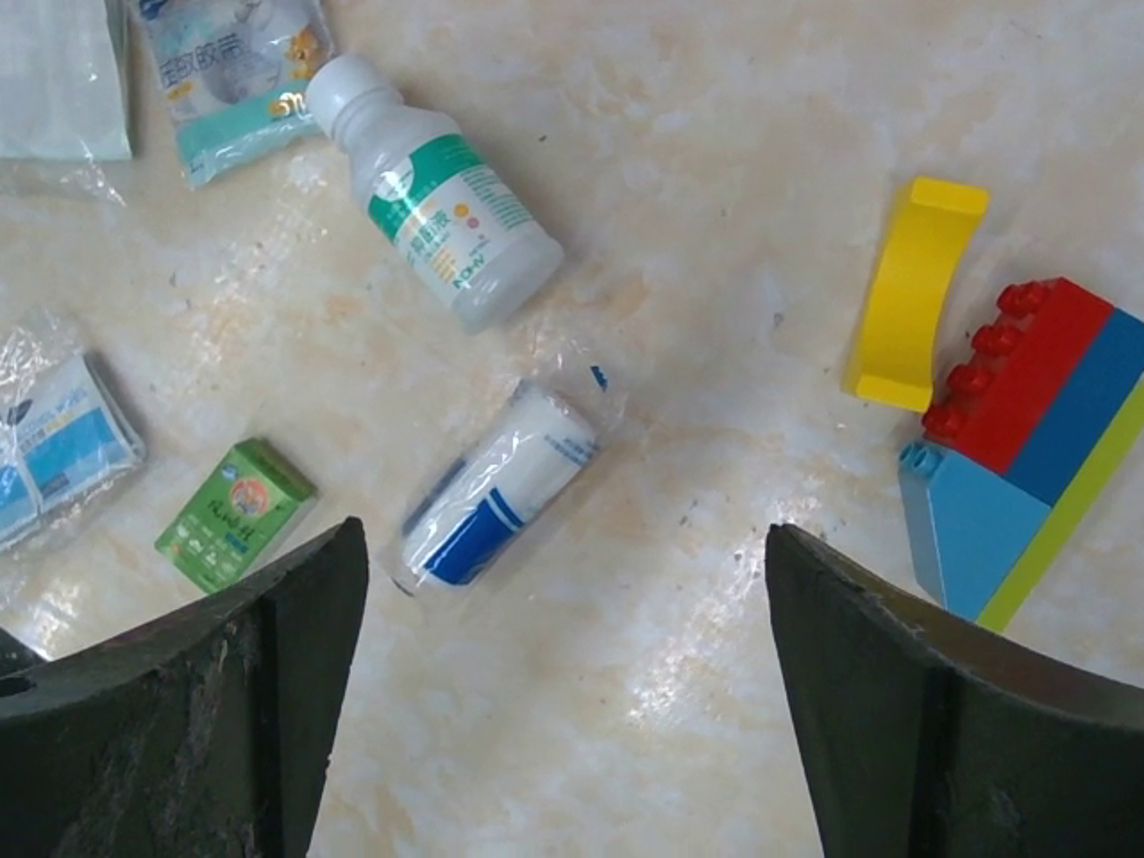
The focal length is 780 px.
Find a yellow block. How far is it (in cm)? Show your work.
Position in the image: (939, 206)
Edge pixels: (883, 402), (947, 182)
Size in the image = √((947 - 883)² + (402 - 182)²) = 229 px
Actual size ≈ 7.4 cm
Depth = focal length × actual size / size in the image = 780 × 7.4 / 229 = 25.2 cm
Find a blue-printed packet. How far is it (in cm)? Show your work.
Position in the image: (240, 49)
Edge pixels: (165, 94), (331, 45)
Size in the image = √((331 - 165)² + (94 - 45)²) = 173 px
Actual size ≈ 6.8 cm
Depth = focal length × actual size / size in the image = 780 × 6.8 / 173 = 30.7 cm
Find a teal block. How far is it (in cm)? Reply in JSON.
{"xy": [976, 519], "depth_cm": 25.5}
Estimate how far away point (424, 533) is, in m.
0.28
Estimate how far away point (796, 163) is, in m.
0.28
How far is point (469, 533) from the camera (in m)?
0.28
